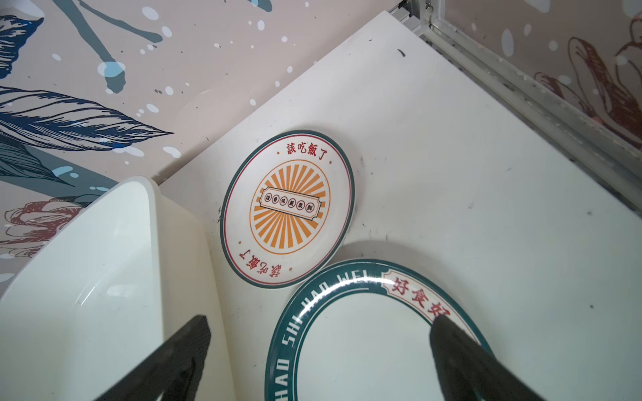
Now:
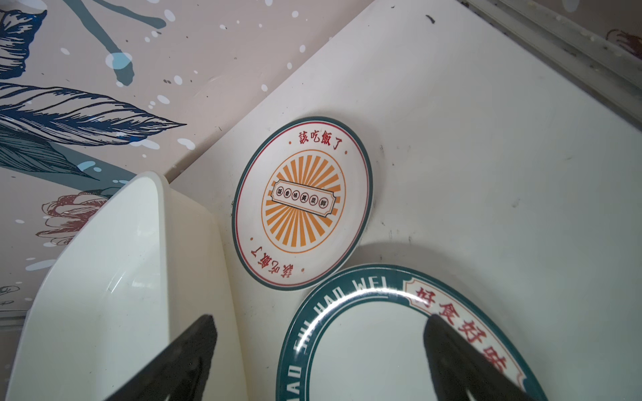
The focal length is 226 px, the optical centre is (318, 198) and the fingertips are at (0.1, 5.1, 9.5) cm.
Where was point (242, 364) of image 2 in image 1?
[230, 363]
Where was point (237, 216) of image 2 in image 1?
[225, 221]
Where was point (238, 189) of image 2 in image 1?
[227, 196]
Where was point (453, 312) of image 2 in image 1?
[423, 297]
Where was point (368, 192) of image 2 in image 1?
[350, 198]
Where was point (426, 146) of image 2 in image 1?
[399, 158]
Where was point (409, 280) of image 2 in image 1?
[386, 271]
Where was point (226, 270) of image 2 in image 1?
[213, 274]
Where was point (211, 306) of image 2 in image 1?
[201, 308]
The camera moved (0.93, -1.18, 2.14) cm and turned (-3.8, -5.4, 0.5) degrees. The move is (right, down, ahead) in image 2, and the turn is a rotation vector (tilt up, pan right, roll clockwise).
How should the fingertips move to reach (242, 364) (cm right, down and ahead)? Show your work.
Same point in image 1: (230, 363)
Lens distortion: small
Corrected for the turn = (230, 363) rotated by (3.8, 5.4, -0.5) degrees = (258, 337)
Disparity in y = 337 − 364 = -27 px
Pixels from centre = 337 − 198 = 139 px
Depth = (focal length × move down − pixels from centre × move ahead) / disparity = (226 × (-1.18) − 139 × 2.14) / (-27) = (-266.68 − 297.46) / (-27) = -564.14 / (-27) = 20.9 cm
Right of the camera ≈ -7.1 cm
Down from the camera ≈ 14.4 cm
From the fingertips = (right, down, depth) − fingertips = (-7.1, 14.4, 20.9) − (0.1, 5.1, 9.5) = (-7.2, 9.3, 11.4) cm
Between the fingers? no
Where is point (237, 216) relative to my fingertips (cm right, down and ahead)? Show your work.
Same point in image 1: (225, 221)
Lens distortion: small
Corrected for the turn = (225, 221) rotated by (3.8, 5.4, -0.5) degrees = (250, 206)
Disparity in x = 250 − 237 = 13 px
Pixels from centre = 250 − 318 = -68 px
Depth = (focal length × move right − pixels from centre × move ahead) / disparity = (226 × 0.93 − (-68) × 2.14) / 13 = (210.18 − (-145.52)) / 13 = 355.7 / 13 = 27.4 cm
Right of the camera = (x − centre x) × depth / focal length = (237 − 318) × 27.4 / 226 = -9.8 cm
Down from the camera = (y − centre y) × depth / focal length = (216 − 198) × 27.4 / 226 = 2.2 cm
From the fingertips = (right, down, depth) − fingertips = (-9.8, 2.2, 27.4) − (0.1, 5.1, 9.5) = (-9.9, -2.9, 17.9) cm
Between the fingers? no
